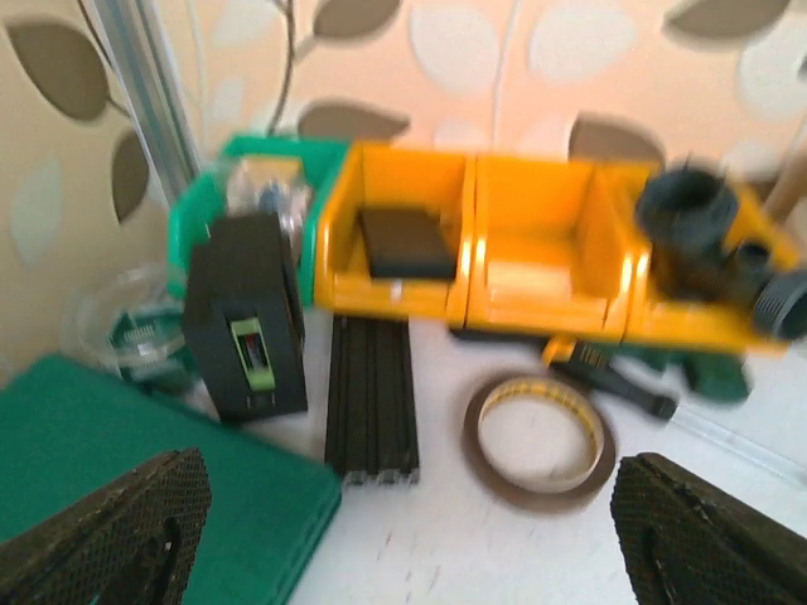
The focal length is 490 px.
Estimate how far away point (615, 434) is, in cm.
34.9
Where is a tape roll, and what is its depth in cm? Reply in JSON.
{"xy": [539, 494], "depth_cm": 29.3}
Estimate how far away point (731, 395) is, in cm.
35.1
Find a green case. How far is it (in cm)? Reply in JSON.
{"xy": [80, 427], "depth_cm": 28.5}
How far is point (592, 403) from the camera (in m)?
0.339
